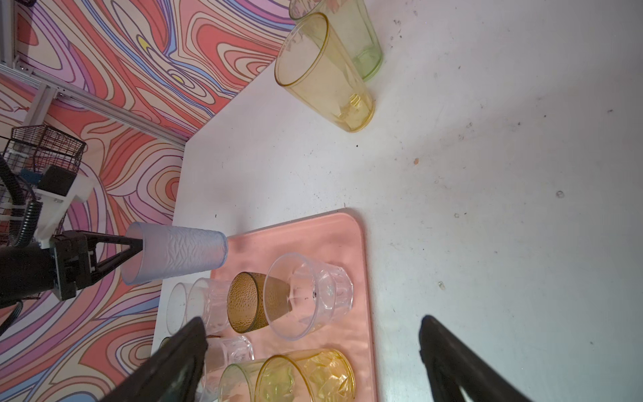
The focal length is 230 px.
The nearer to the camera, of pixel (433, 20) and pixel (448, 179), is pixel (448, 179).
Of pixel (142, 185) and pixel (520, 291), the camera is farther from pixel (142, 185).
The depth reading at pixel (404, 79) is 31.9 cm.
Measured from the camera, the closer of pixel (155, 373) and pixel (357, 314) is pixel (155, 373).
